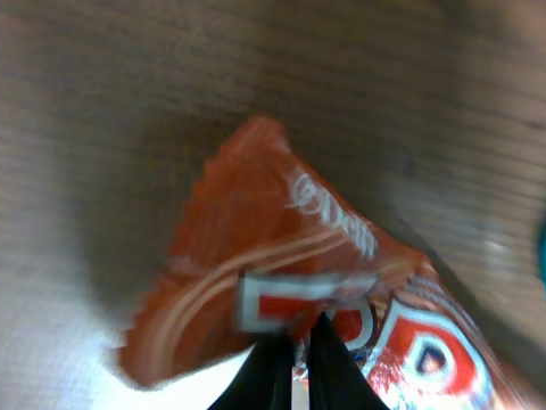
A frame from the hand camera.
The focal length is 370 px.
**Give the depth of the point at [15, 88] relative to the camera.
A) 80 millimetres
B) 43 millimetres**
A

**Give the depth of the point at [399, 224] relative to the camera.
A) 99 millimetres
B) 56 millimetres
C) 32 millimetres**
A

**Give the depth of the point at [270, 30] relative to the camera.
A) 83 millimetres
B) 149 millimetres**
A

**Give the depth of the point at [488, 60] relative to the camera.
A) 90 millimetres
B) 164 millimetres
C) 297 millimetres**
A

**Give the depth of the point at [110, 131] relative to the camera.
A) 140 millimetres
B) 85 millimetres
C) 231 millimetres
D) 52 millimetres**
B

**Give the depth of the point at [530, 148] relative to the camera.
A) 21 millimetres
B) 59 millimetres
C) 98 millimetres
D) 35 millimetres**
C

